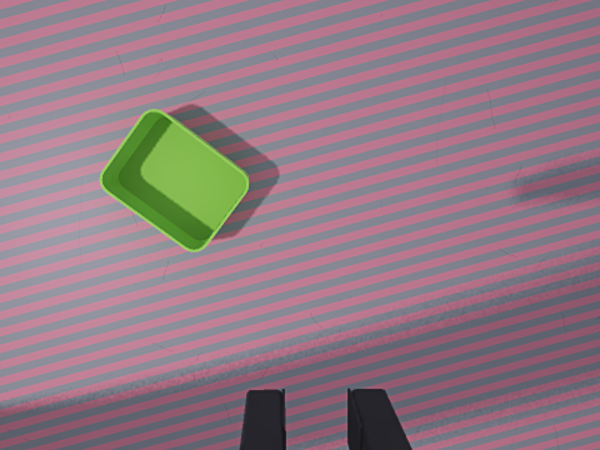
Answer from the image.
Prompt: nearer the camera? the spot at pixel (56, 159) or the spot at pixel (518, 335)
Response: Going with the spot at pixel (56, 159).

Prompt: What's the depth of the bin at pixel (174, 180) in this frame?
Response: 44.2 centimetres.

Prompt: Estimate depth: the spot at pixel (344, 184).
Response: It's roughly 46.0 centimetres from the lens.

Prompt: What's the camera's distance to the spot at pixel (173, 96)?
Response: Around 43.4 centimetres.

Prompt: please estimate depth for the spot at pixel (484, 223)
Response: Estimated at 47.8 centimetres.

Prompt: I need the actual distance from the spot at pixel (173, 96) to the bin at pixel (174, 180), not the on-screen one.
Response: I get 7.8 centimetres.

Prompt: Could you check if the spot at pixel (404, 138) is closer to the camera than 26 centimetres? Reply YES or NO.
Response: NO

